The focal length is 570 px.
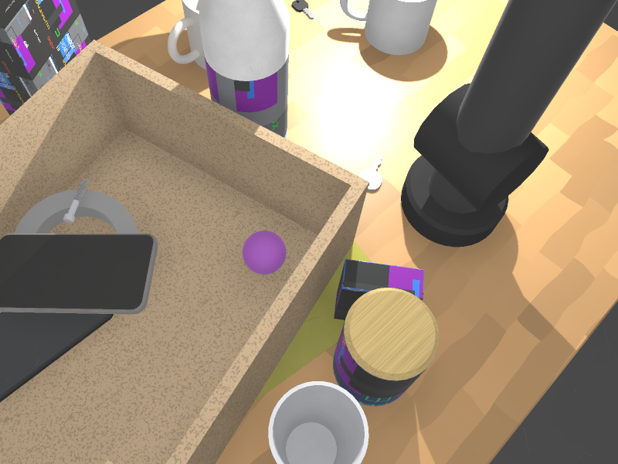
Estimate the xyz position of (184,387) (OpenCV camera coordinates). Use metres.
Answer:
(-0.113, 0.140, 0.512)

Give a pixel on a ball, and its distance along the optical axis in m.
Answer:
(264, 252), 0.533 m

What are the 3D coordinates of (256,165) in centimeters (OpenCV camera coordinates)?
(-5.0, -6.4, 54.2)

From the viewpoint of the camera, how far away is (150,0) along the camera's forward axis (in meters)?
1.65

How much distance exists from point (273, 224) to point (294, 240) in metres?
0.03

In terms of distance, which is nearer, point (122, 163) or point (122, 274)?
point (122, 274)

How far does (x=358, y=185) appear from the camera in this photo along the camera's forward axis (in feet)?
1.58

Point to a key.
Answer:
[373,175]

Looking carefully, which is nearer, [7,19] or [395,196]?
[7,19]

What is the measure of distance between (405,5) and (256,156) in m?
0.28

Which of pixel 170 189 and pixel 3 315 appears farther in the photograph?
pixel 170 189

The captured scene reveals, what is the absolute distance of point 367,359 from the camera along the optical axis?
1.391 feet

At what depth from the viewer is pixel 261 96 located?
51.1 centimetres

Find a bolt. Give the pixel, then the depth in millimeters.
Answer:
(76, 203), 536 millimeters

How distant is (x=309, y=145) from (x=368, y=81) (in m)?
0.12

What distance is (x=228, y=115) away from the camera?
509 millimetres

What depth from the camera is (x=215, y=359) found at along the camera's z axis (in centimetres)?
52.5

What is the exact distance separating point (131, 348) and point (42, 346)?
7.8cm

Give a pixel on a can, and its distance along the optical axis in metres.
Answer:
(385, 346), 0.429 metres

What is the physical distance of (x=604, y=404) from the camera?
116.9cm

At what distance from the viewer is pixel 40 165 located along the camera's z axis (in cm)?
54.5
